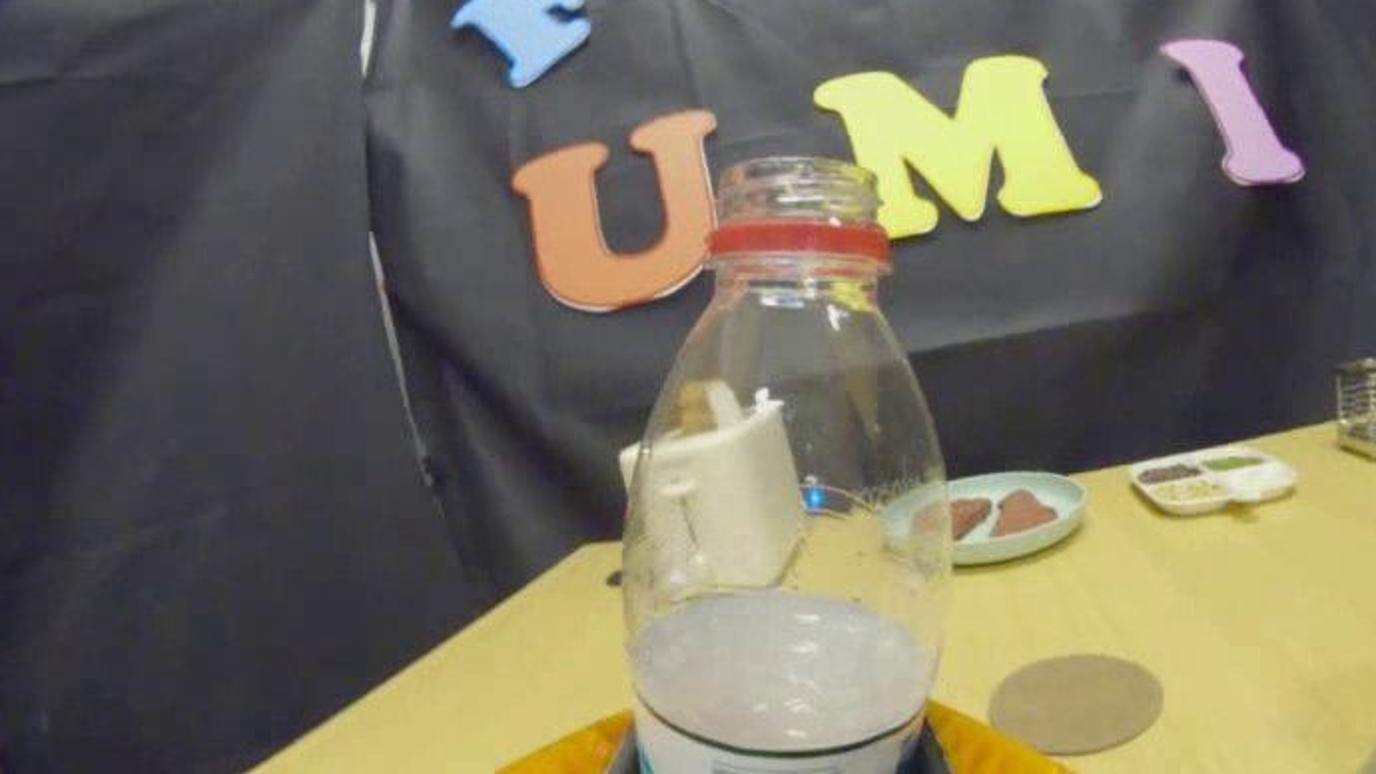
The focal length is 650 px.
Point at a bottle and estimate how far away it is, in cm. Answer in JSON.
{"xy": [790, 531], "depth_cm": 10.0}
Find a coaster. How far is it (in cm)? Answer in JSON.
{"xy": [1073, 705], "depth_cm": 27.1}
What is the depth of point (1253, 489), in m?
0.476
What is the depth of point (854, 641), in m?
0.102
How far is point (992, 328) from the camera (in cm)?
79.0
